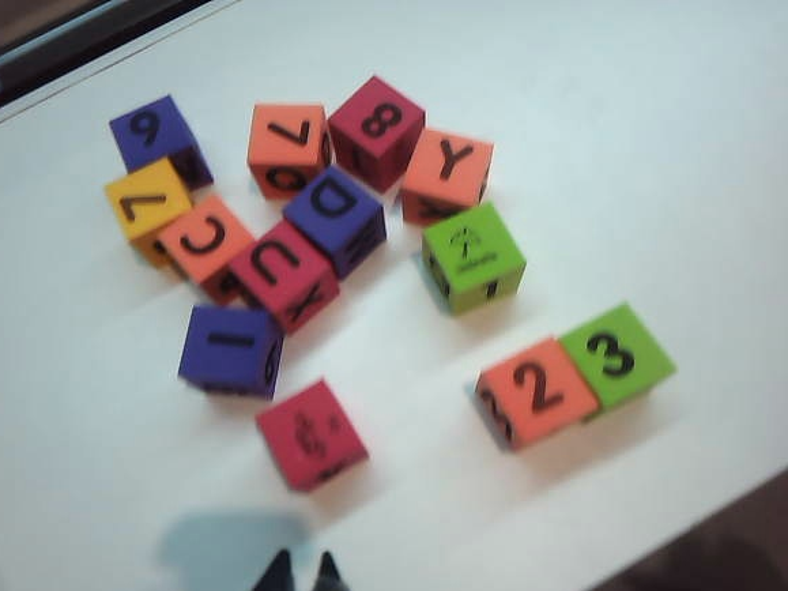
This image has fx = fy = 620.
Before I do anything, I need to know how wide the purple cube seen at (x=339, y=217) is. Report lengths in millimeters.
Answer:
Around 66 millimeters across.
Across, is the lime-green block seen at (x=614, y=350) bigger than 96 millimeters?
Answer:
Nope.
